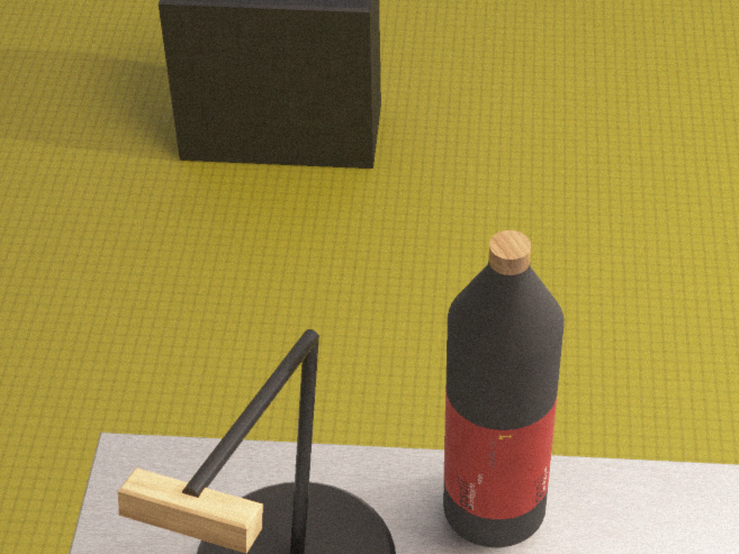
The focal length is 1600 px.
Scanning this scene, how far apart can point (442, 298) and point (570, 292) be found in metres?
0.194

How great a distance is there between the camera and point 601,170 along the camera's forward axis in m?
2.594

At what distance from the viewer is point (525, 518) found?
131.3 cm

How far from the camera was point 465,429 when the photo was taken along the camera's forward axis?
123.9 cm

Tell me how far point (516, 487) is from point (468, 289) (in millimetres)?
190

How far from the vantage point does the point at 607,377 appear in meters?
2.281

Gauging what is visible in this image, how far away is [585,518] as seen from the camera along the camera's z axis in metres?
1.351

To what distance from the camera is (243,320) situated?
2374 mm

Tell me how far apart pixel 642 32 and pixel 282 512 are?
5.700 feet

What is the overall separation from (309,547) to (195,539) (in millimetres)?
102

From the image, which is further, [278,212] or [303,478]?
[278,212]

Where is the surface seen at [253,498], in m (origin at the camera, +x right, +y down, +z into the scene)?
(-0.098, 0.187, 1.351)

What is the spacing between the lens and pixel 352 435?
7.271 ft

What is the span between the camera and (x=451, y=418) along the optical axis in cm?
125.1

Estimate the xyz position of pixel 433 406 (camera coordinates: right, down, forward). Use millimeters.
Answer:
(90, 182, 2250)

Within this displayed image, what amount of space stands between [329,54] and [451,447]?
1.268 m

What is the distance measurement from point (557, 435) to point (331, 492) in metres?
0.904

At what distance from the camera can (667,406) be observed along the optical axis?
224.1 cm

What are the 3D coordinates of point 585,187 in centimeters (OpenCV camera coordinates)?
(34.8, -14.5, 256.6)
